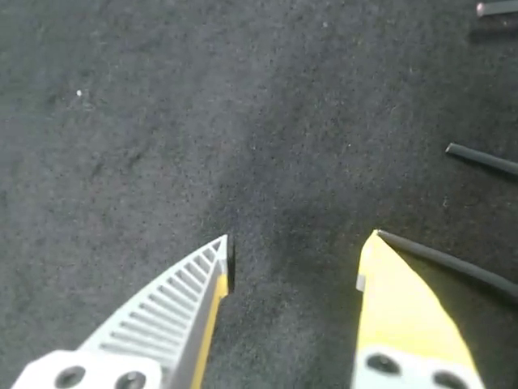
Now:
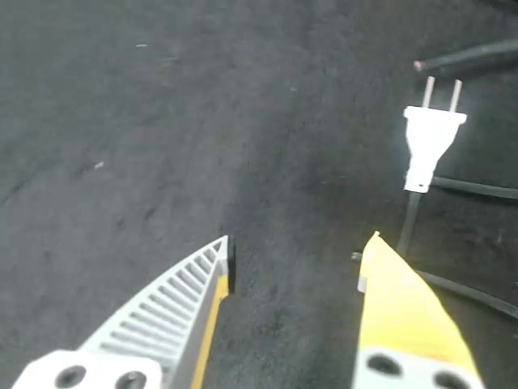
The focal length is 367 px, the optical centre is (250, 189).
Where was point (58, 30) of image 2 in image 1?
out of view
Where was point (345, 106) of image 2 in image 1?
[385, 53]
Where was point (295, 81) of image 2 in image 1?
[328, 15]
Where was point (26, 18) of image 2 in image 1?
out of view
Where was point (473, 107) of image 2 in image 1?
out of view
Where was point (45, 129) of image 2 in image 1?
[17, 43]
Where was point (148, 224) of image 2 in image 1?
[131, 174]
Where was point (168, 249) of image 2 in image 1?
[153, 206]
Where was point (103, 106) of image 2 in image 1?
[90, 21]
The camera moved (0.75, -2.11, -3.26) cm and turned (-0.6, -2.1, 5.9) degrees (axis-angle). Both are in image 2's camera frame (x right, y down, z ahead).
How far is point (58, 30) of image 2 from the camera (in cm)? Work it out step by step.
Match in image 1: out of view, so can't triangulate
Depth by eye ≈ 18.0 cm
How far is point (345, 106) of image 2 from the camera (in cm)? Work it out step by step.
Match in image 1: (385, 53)
Lens distortion: small
Without the rotation = (385, 53) rotated by (0.6, 2.1, -5.9) degrees = (386, 33)
Shift in y = 33 - 106 = -73 px
Pixels from centre = 33 - 189 = -156 px
Depth = (focal length * move down - pixels from centre * move ahead) / shift = (367 * (-2.11) - (-156) * (-3.26)) / (-73) = (-774.37 - 508.56) / (-73) = -1282.93 / (-73) = 17.6 cm
